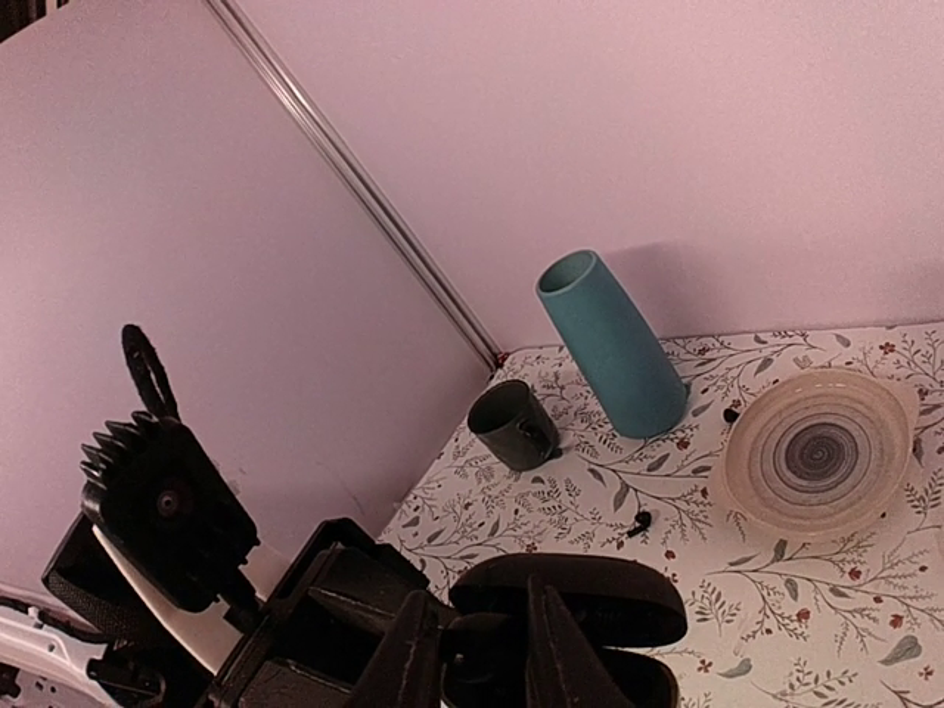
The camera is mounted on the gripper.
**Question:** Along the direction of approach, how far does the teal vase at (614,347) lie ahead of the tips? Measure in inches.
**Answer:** 14.9

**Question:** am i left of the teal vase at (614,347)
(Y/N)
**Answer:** Y.

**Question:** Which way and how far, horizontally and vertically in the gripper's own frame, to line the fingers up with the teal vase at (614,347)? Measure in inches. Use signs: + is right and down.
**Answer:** (5.5, 4.6)

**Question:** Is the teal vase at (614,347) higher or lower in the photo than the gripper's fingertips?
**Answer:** Higher.

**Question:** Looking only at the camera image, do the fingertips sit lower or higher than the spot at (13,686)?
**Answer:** Higher.

